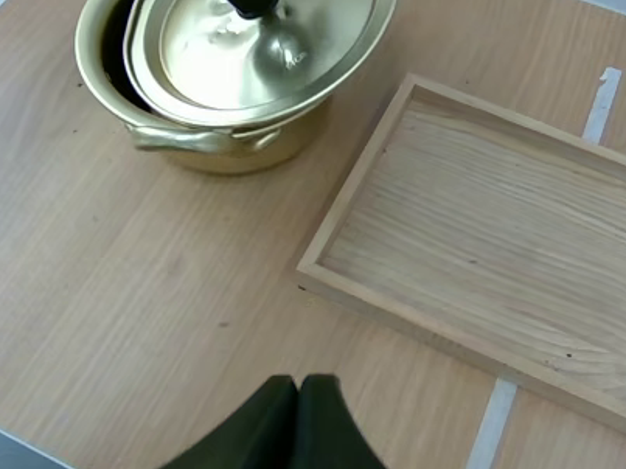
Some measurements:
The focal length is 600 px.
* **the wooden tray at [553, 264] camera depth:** 14 in.
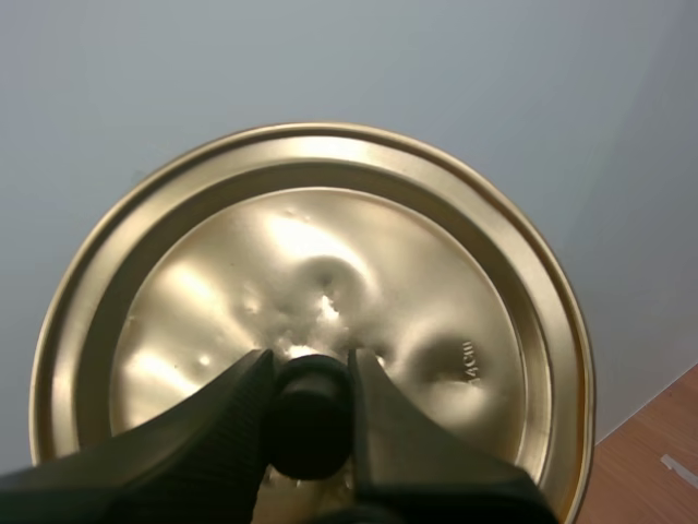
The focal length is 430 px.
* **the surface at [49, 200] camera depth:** 11 in.
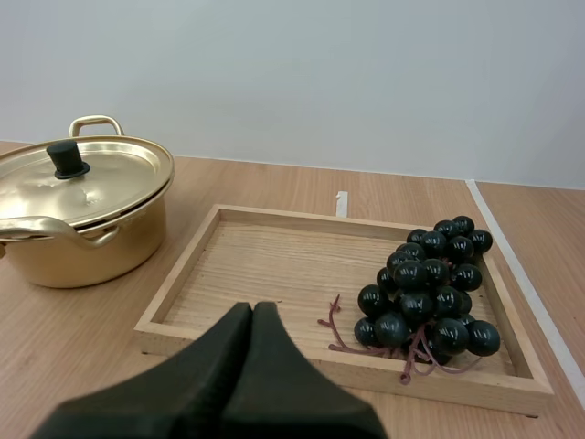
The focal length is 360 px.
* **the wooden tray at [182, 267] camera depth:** 11 in.
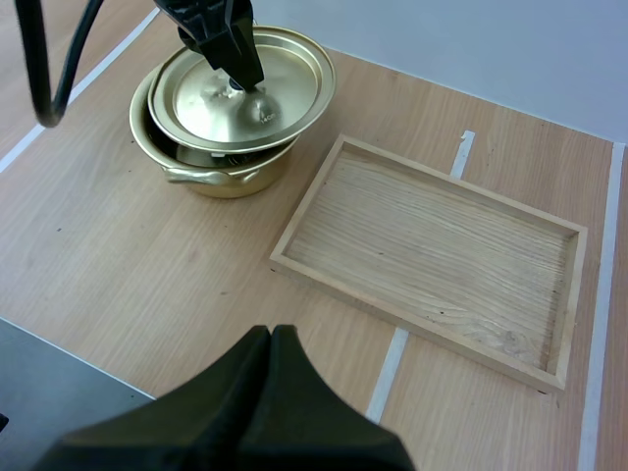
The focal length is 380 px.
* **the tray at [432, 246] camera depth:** 14 in.
